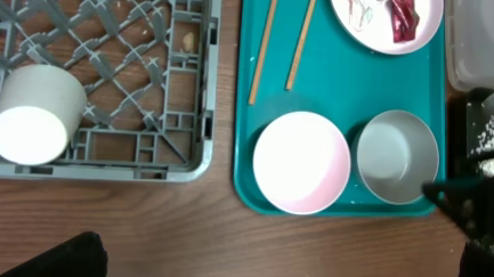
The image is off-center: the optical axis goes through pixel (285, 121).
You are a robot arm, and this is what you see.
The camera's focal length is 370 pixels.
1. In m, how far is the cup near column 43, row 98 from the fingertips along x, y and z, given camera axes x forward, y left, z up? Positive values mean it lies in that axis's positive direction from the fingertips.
(0.224, 0.208, 0.054)
